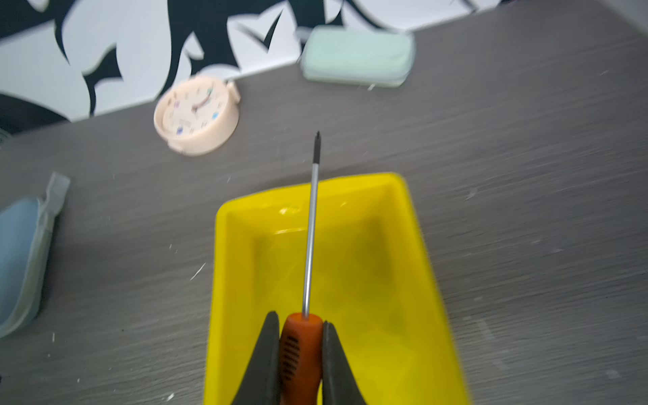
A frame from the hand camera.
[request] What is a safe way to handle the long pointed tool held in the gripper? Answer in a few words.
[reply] Hold the handle, avoid the tip
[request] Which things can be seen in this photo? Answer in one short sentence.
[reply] There is a screwdriver in a black gripper, an open bin, a small clock, a pale green case, and part of a blue container on a table.
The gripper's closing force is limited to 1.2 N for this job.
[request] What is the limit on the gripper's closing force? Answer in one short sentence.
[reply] The gripper's closing force is limited to 1.2 N.
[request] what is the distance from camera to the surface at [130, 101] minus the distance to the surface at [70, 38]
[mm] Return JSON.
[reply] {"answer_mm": 90}
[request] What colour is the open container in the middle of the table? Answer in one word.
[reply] Yellow
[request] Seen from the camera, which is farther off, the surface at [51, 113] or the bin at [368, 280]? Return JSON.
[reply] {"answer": "surface at [51, 113]"}
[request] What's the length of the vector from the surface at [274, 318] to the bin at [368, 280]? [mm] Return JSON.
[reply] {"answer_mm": 177}
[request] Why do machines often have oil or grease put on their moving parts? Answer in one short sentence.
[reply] Oil or grease reduces friction and wear between the moving parts.
